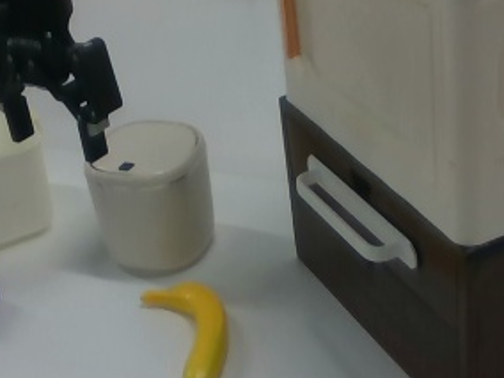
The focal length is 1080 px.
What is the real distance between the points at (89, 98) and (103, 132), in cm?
4.3
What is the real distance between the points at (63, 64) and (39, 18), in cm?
4.2
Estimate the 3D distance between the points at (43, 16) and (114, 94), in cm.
8.1
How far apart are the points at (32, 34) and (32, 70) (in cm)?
3.5
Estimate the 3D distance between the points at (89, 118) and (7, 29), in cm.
9.3
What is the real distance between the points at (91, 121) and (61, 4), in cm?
9.4
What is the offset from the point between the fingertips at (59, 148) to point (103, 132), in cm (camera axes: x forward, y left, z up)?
-4.4, -4.2, 1.0
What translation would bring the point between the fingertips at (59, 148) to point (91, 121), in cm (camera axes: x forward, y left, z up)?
-5.7, -3.4, 1.7
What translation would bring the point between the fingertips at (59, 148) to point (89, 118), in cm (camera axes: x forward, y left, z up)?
-5.9, -3.3, 2.0
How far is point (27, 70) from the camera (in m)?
0.87
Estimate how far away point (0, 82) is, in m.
0.90
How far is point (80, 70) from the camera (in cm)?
82.9
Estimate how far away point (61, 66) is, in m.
0.85
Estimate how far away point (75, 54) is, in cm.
82.4
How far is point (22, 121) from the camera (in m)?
0.94
